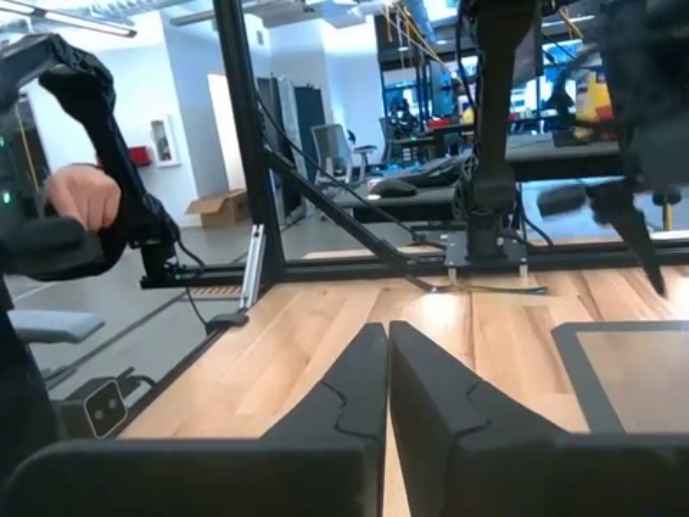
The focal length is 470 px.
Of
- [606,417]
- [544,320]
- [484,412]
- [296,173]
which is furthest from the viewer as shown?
[296,173]

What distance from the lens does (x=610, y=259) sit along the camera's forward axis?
0.691m

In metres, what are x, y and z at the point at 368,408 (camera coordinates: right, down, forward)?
(0.003, 0.021, 0.065)

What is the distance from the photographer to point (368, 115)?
4708 millimetres

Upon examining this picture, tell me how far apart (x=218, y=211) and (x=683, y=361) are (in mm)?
4836

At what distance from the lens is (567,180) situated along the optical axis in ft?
3.256

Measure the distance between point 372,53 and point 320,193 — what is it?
4337 millimetres

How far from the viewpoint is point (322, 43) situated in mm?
4695

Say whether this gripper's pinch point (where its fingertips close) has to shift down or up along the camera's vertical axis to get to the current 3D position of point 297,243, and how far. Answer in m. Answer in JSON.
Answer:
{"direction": "up", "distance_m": 0.049}

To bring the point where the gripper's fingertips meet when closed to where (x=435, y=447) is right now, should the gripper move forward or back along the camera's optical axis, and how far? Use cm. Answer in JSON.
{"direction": "back", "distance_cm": 4.2}

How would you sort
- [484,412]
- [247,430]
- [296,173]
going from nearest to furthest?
1. [484,412]
2. [247,430]
3. [296,173]

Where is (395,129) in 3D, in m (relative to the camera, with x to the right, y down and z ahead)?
(0.495, -1.245, 4.532)

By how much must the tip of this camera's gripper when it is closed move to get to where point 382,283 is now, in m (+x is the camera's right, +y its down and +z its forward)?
(0.051, 0.021, 0.639)

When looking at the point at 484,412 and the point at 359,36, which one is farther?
the point at 359,36

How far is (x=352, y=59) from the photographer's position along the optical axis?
4.666m

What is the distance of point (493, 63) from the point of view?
593 mm

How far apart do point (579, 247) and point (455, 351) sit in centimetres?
36.2

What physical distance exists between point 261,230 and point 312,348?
0.958 ft

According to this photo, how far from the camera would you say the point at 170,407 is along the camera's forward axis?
1.576ft

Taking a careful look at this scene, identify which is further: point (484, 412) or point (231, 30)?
point (231, 30)

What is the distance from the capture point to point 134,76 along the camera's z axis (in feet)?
15.865

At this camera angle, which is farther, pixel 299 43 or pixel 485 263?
pixel 299 43

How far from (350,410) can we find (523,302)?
59.8 cm

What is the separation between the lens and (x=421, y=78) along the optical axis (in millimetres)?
4436

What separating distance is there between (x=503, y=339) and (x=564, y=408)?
133 millimetres

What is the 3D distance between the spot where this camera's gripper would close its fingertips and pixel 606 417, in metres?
0.359

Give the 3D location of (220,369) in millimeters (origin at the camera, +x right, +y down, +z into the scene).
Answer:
(-146, 131, 547)
